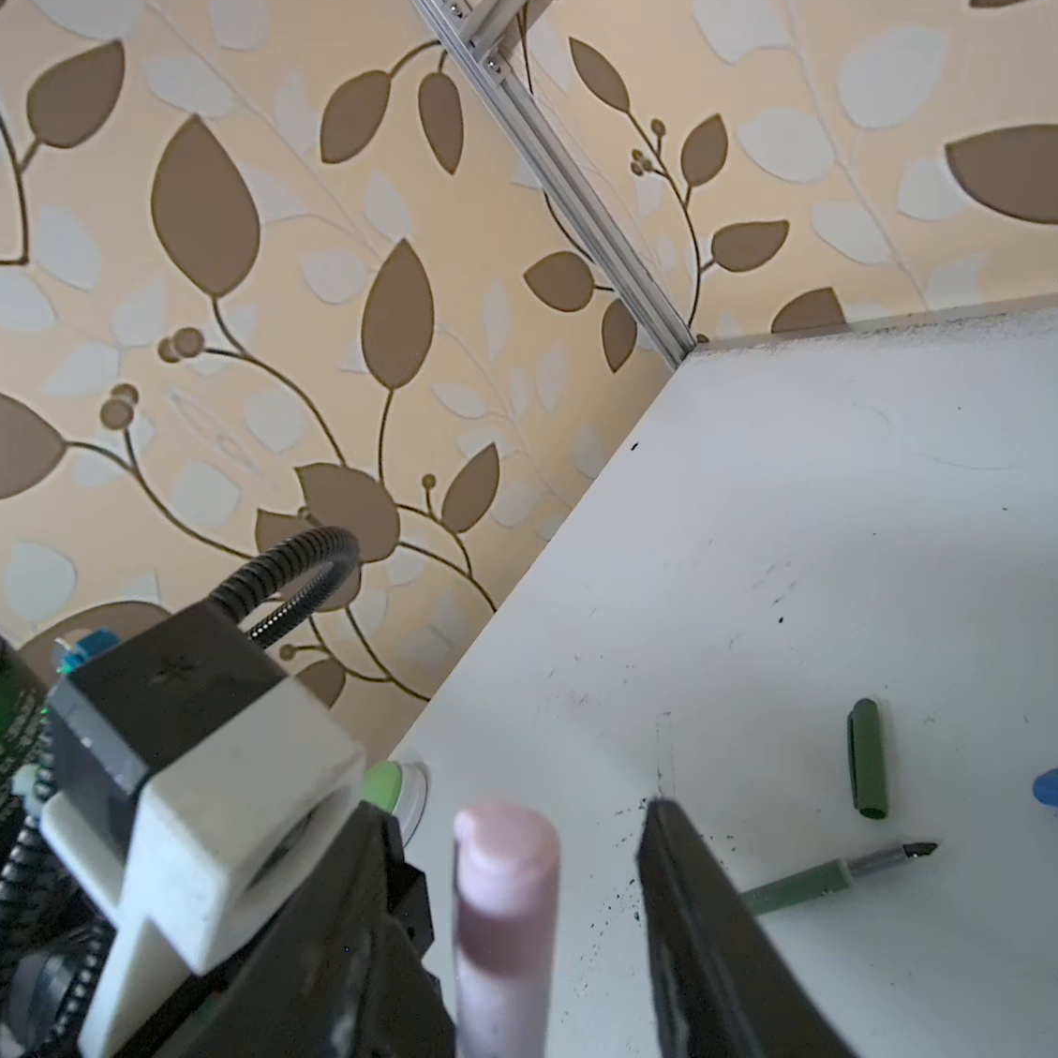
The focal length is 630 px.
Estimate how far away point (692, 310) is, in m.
0.802
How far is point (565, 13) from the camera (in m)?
0.603
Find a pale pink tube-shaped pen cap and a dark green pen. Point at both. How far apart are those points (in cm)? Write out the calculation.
Pale pink tube-shaped pen cap: pixel (506, 841), depth ≈ 7.9 cm
Dark green pen: pixel (825, 880), depth ≈ 30.9 cm
Difference in the image plane ≈ 20.9 cm
Depth difference = 30.9 - 7.9 = 23.0 cm
Distance = √(difference in the image plane² + depth difference²) = √(20.9² + 23.0²) = 31.1 cm
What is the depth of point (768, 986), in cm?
6.2
